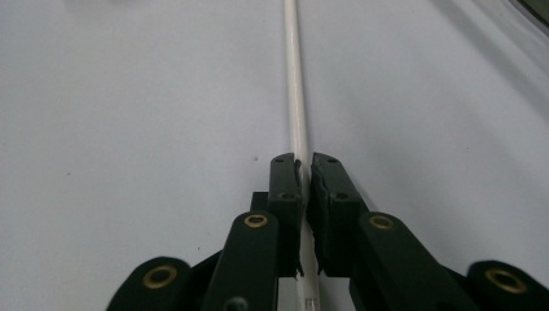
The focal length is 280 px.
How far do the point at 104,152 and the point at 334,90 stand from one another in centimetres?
10.1

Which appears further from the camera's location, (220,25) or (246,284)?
(220,25)

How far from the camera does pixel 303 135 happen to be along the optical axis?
0.379 feet

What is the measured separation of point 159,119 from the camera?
0.121 m

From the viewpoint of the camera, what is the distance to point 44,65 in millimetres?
131

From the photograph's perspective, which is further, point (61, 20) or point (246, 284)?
point (61, 20)

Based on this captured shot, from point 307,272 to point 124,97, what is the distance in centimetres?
10.5

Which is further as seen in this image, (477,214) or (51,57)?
(51,57)

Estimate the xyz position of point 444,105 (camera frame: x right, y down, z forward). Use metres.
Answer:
(0.072, -0.021, 0.118)

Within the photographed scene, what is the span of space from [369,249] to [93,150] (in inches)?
4.50

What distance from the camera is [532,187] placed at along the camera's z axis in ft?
0.351

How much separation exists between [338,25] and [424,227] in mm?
95

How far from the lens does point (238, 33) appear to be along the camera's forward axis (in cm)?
13.2

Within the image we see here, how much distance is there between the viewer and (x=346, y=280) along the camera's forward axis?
0.273 ft

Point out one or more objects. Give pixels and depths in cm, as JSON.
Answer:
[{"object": "chopstick", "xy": [294, 97], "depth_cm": 12.1}]

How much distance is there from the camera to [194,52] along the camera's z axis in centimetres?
13.0

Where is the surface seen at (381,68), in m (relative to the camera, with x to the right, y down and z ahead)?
(0.047, -0.039, 0.124)

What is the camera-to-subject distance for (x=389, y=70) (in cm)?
12.4
